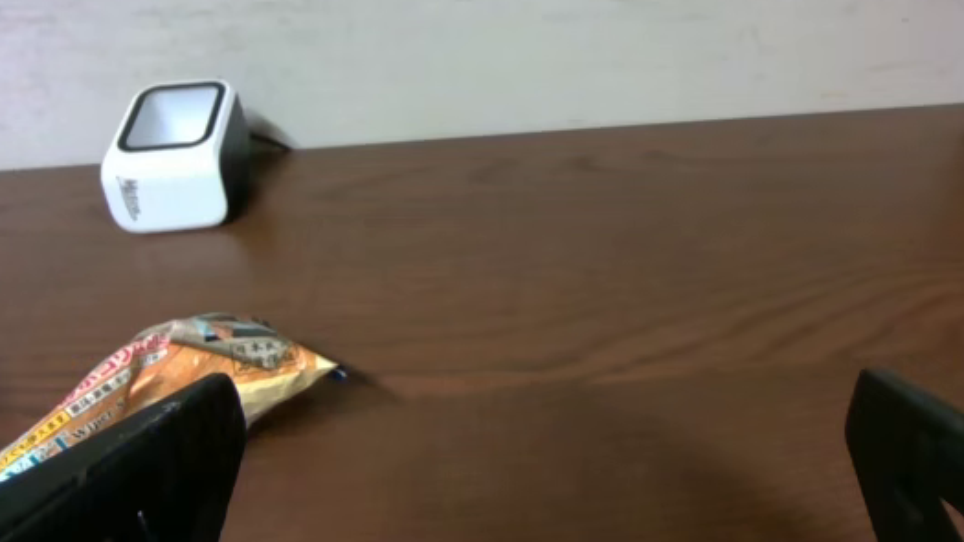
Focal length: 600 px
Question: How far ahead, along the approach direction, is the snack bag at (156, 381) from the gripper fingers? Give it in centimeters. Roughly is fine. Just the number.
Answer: 12

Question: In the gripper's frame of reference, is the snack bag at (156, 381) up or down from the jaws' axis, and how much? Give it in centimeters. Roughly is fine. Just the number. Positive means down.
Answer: 9

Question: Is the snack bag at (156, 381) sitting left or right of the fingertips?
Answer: left

